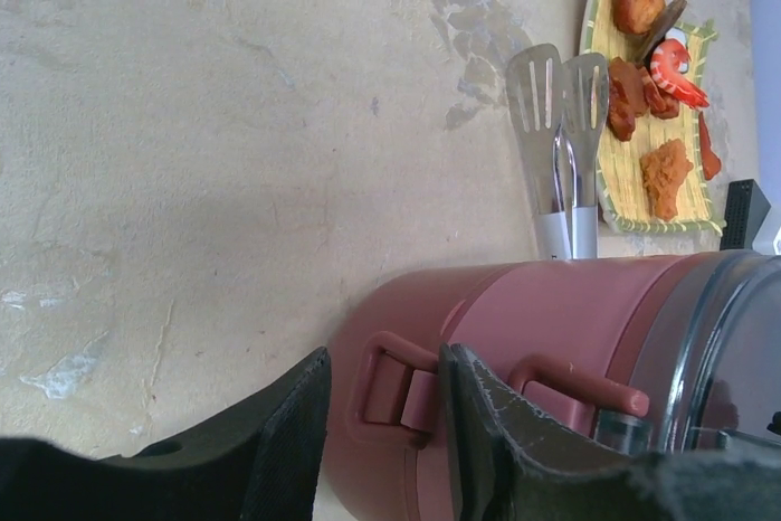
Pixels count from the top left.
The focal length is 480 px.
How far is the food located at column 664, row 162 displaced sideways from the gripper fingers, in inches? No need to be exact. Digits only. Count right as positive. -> 9
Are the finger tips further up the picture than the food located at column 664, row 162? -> no
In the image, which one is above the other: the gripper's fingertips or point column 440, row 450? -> the gripper's fingertips
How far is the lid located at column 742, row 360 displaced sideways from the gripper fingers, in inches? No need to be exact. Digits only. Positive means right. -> 4
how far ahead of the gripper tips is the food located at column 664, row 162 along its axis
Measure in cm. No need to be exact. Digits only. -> 27
